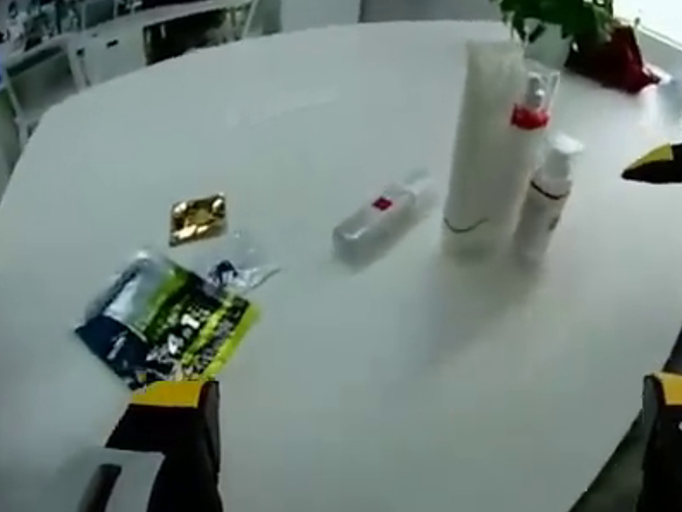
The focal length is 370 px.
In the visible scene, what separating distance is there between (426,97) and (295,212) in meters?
0.37

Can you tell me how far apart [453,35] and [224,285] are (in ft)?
3.63

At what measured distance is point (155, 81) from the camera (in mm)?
730

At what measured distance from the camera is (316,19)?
2.51 m

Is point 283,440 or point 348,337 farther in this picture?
point 348,337

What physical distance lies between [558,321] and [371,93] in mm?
493

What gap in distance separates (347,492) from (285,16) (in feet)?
9.73

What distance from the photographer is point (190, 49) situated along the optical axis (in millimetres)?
2422

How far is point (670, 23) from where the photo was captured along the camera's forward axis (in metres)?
1.13

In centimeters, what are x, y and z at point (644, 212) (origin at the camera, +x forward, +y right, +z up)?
(34.4, 38.2, 4.6)

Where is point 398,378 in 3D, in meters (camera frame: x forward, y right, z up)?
(0.242, 0.037, -0.085)

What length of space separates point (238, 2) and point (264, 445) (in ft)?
8.46

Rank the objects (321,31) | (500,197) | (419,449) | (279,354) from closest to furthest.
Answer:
(419,449) < (279,354) < (500,197) < (321,31)

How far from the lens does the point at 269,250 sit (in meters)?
0.34

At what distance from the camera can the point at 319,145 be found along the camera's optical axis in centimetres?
46.4

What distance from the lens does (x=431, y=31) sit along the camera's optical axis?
1.01 m

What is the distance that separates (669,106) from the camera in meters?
0.68

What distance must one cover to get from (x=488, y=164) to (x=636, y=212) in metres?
0.27

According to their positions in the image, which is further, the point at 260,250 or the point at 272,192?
the point at 272,192

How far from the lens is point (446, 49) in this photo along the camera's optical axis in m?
0.84

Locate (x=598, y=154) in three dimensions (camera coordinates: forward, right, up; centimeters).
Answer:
(44.7, 39.4, 15.4)

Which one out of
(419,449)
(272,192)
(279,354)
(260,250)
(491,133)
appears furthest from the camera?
(272,192)

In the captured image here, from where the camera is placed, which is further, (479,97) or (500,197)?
(500,197)
